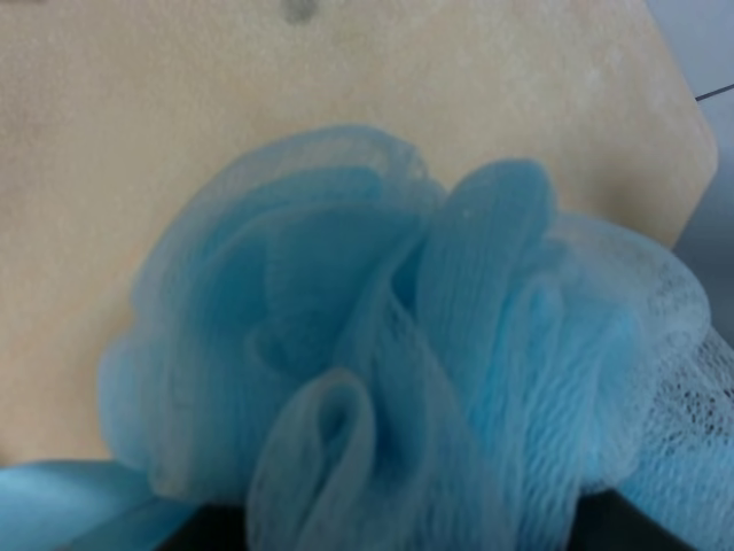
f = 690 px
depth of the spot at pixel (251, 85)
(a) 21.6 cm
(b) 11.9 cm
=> a
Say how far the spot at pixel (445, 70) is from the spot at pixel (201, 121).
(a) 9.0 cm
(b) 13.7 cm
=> a
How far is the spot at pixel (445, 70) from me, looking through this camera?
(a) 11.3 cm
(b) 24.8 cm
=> b
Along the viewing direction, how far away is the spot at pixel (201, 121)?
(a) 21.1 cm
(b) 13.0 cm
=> a
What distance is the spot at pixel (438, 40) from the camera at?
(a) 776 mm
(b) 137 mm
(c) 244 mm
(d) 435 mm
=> c
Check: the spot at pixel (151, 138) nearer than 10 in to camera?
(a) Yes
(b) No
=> a
